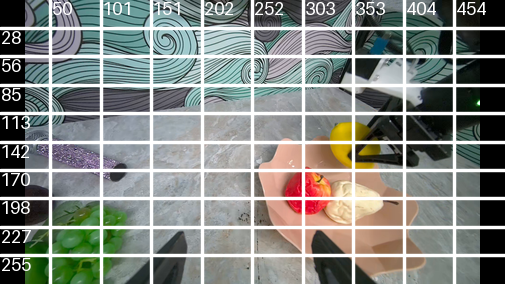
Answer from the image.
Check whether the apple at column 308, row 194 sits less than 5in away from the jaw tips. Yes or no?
No

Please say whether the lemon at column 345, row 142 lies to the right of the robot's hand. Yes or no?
Yes

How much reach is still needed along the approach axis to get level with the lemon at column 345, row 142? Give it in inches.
6.8in

